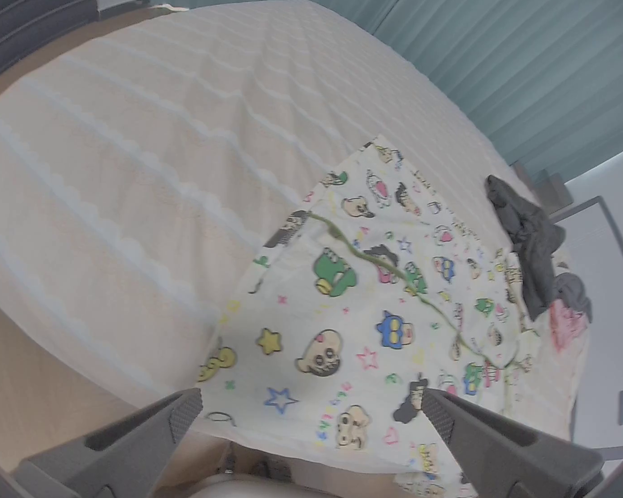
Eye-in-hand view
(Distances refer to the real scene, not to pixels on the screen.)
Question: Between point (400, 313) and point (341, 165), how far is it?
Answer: 20.4 centimeters

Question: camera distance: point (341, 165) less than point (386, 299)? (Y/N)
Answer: N

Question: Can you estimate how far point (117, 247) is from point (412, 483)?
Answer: 42.7 centimeters

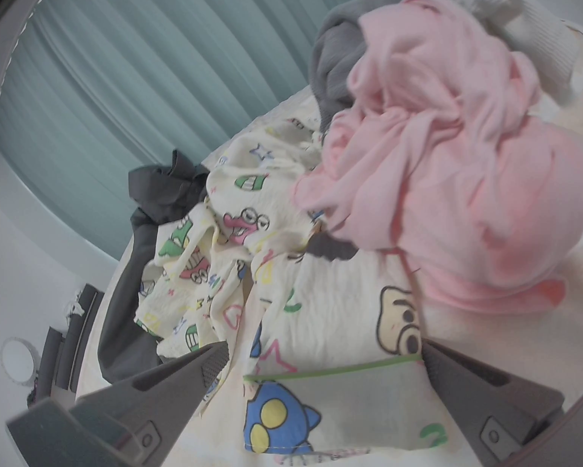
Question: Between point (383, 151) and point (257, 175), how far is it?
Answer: 11.6 centimeters

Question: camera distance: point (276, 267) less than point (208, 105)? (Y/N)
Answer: Y

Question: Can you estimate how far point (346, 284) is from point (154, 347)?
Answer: 22.8 centimeters

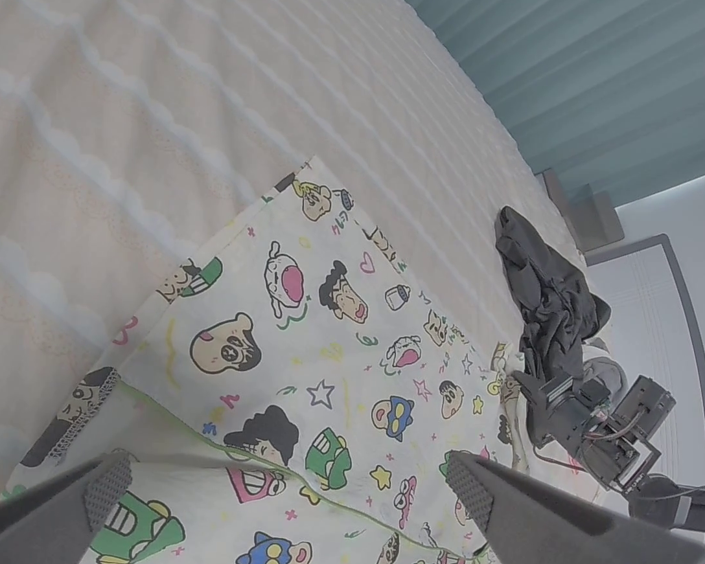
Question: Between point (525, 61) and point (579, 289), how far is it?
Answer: 107.8 centimeters

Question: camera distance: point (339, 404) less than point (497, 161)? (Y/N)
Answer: Y

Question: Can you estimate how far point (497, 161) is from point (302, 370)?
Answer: 84.6 centimeters

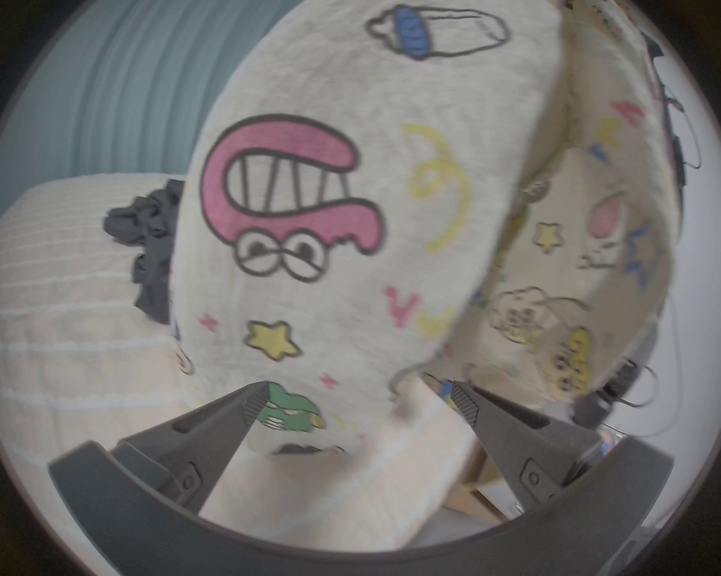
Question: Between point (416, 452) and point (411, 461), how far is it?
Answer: 1.6 centimeters

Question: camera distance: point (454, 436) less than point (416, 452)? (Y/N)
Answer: N

